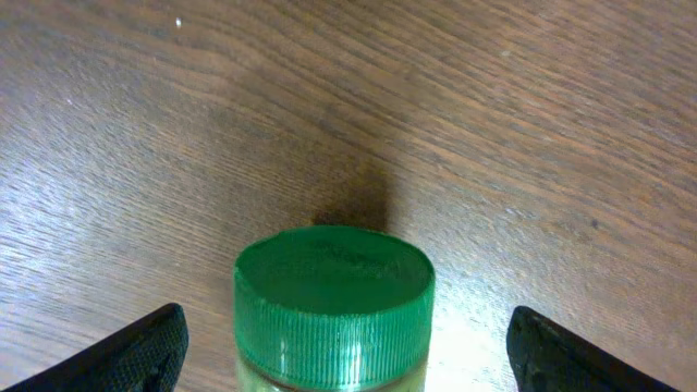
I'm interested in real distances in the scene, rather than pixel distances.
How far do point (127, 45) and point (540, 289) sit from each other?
19.8cm

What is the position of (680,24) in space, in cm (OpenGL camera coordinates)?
(12.0, 6.1, -12.6)

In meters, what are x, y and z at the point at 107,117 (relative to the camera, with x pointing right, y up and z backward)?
(-0.096, 0.031, -0.141)

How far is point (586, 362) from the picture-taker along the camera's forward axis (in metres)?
0.07

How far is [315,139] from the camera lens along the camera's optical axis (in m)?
0.14

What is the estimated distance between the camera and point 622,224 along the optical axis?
14.7 centimetres

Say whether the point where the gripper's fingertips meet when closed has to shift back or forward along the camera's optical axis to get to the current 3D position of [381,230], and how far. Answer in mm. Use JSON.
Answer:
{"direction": "forward", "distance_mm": 56}

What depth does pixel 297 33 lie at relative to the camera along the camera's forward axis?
130mm

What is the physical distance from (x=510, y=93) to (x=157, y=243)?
0.523 feet

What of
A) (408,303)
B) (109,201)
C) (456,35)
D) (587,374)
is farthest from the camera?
(109,201)

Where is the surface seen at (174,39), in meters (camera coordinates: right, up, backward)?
(-0.064, 0.058, -0.132)

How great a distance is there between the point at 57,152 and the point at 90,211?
2.7 cm

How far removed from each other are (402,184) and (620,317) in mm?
119

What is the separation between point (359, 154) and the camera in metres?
0.14

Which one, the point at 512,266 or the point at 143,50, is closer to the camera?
the point at 143,50

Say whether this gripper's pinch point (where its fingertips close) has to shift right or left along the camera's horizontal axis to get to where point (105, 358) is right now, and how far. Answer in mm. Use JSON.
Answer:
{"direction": "left", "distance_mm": 44}

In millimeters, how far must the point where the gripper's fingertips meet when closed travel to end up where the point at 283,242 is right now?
41

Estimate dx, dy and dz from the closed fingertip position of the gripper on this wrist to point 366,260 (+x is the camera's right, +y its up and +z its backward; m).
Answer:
(0.007, 0.013, -0.021)

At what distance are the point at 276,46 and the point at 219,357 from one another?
5.72 inches

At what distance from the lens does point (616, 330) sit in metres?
0.16

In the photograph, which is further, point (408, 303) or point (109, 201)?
point (109, 201)

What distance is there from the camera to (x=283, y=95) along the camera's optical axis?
0.448ft

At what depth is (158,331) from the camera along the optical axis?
0.08 meters

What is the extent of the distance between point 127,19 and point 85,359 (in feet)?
0.40

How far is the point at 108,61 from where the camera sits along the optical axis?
0.14m

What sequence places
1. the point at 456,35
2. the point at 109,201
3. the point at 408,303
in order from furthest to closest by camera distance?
the point at 109,201 > the point at 456,35 > the point at 408,303
